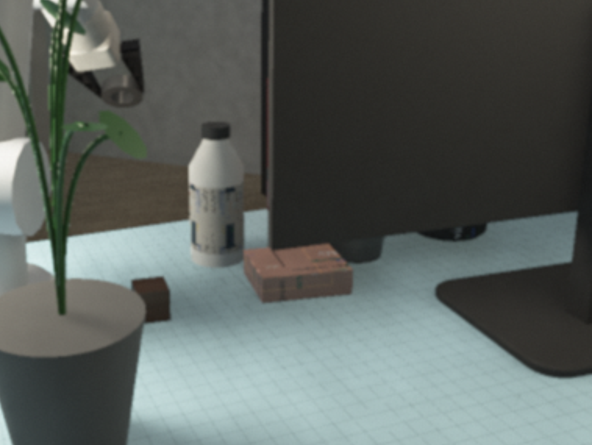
What's the range from the camera to the bottle at pixel 216,200? Report lengths in centimetres. Answer in JSON. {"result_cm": 79.5}
In terms of distance from the camera, does the spot at pixel 481,233 exceed the cube at pixel 153,297? Answer in JSON. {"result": true}
If I'm looking through this camera, how far away is the box at pixel 297,274? Report lengths in centimetres. Answer in JSON. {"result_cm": 74.9}
What is the true 3D distance from the bottle at pixel 216,200 to the spot at pixel 206,181? Report lengths in centimetres. Answer in JSON. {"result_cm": 2.2}
